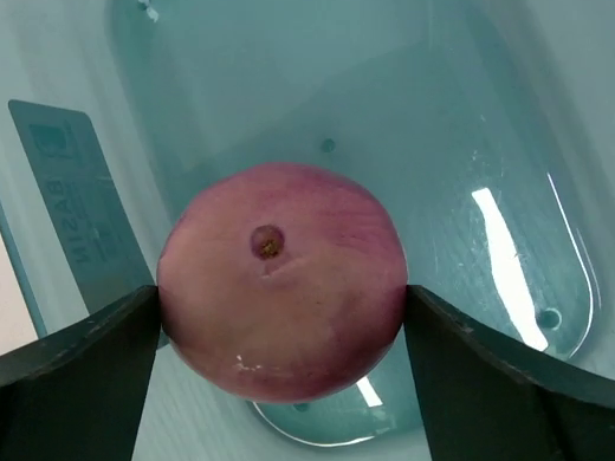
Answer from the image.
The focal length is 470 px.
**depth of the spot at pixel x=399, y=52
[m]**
about 0.233 m

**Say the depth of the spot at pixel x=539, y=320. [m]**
about 0.221 m

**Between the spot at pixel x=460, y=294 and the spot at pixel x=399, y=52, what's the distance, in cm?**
about 12.4 cm

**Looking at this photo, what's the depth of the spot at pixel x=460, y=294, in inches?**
about 8.9 in

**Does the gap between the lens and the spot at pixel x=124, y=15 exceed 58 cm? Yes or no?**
no

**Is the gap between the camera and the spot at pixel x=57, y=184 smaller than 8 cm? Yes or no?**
no

